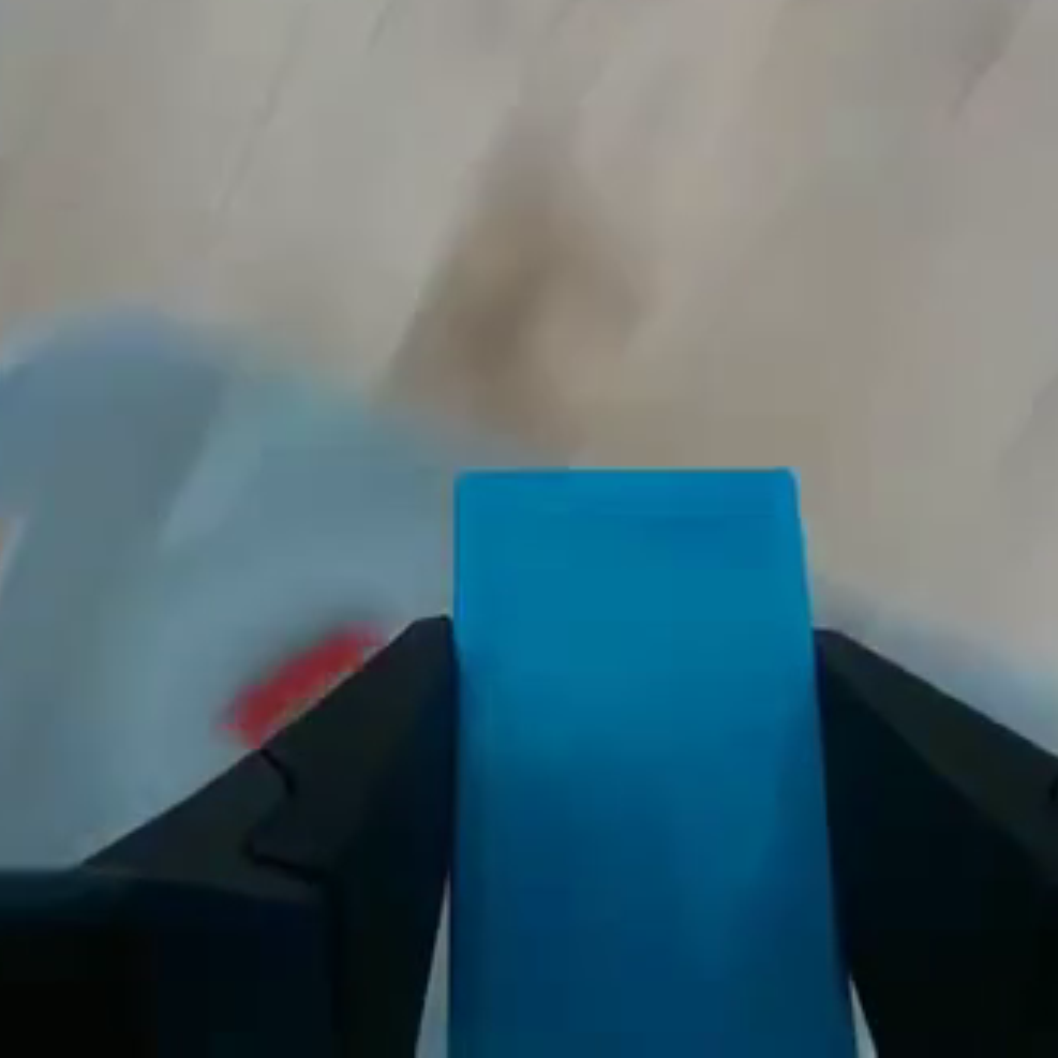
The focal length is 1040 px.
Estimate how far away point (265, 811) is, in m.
0.066
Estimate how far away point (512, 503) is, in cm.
10.3
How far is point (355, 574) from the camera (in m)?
0.238
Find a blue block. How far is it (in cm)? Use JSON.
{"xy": [641, 860], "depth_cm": 8.9}
